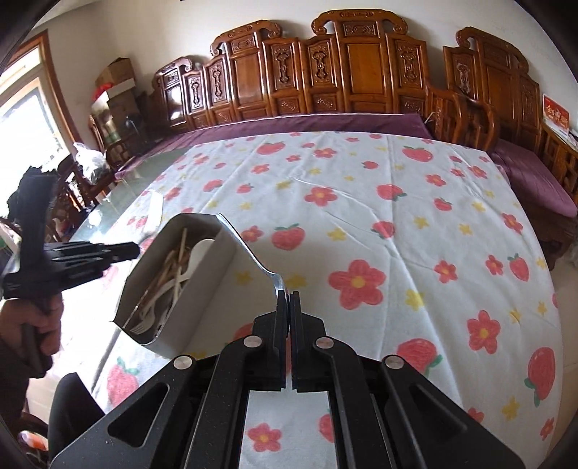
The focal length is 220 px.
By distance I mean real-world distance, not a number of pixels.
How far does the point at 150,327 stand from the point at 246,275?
165 millimetres

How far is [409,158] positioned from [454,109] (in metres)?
0.396

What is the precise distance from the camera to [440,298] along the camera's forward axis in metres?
0.215

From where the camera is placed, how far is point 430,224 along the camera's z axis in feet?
0.953

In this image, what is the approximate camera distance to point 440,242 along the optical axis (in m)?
0.267

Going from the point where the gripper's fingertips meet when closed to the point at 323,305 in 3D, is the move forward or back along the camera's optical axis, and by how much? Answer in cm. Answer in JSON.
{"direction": "forward", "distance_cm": 11.9}

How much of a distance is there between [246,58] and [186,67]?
533 mm

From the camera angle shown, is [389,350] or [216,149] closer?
[389,350]

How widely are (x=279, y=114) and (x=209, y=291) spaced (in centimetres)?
124.4

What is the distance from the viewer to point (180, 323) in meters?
0.227

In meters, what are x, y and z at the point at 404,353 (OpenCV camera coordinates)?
(0.122, 0.115, 0.188)

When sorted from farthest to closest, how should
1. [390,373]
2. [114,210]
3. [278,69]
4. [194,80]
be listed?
1. [194,80]
2. [278,69]
3. [114,210]
4. [390,373]

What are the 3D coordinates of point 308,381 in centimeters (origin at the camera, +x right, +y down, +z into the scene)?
(0.7, 4.8, 6.6)

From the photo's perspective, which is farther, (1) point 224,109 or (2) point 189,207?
(1) point 224,109

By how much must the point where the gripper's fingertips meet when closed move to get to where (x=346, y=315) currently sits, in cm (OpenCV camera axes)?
(6.4, 4.4, 10.5)

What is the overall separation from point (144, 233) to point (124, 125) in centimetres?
172.1

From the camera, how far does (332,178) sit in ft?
1.362

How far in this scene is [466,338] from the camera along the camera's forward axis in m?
0.173

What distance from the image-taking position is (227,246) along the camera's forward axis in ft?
1.012

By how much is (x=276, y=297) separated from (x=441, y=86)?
50.50 inches

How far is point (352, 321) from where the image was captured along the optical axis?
228 mm

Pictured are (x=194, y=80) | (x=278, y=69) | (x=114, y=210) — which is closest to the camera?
(x=114, y=210)

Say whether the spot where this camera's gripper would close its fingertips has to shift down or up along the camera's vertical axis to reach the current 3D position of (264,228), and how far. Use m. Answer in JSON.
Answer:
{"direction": "up", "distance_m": 0.060}

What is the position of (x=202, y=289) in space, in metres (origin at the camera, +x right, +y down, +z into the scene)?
(-0.108, 0.059, 0.265)

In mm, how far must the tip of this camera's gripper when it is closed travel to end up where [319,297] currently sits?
135

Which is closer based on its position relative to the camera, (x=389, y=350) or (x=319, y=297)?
(x=389, y=350)

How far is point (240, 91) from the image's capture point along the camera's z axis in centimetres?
116.4
